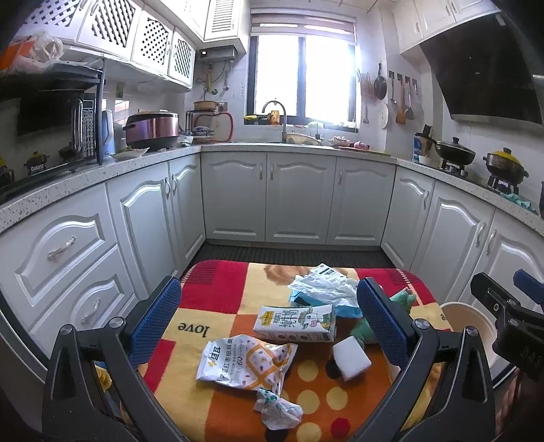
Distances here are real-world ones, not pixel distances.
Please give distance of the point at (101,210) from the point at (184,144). ~3.1 feet
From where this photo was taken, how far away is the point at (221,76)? ~5.0 feet
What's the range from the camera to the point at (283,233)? ~4.9 feet
